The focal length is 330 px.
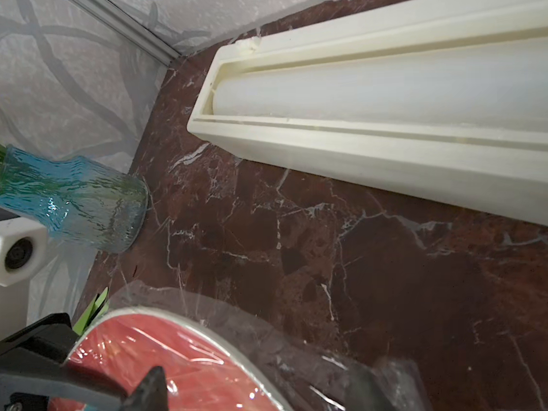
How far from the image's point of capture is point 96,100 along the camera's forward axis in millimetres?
605

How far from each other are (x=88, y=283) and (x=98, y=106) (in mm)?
314

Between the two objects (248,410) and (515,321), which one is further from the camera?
(515,321)

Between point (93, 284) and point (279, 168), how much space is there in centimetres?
43.5

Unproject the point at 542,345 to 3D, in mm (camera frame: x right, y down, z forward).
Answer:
(132, 64, 173)

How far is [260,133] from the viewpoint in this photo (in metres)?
0.247

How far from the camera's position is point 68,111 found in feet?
1.891

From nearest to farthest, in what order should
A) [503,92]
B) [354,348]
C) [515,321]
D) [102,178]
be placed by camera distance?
[503,92], [515,321], [354,348], [102,178]

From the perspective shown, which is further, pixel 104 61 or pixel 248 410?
pixel 104 61

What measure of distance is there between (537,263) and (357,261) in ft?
0.337

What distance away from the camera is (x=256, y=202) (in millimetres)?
345

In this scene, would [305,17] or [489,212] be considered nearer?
[489,212]

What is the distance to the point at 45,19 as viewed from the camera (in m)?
0.530

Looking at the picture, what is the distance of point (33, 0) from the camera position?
0.515 meters

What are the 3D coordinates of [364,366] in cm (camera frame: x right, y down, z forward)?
(5.9, 9.9, 22.5)

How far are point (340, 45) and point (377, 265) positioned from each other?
143mm

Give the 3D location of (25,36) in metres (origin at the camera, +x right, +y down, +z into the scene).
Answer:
(-0.421, -0.267, 0.516)

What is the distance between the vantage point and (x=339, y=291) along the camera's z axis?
253mm

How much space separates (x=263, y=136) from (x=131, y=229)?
351 millimetres

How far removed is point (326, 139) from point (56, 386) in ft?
0.652

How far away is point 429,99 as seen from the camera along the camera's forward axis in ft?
0.562

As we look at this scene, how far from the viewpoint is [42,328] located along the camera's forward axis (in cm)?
21.9

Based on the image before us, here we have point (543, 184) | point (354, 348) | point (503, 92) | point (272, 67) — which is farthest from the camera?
point (272, 67)
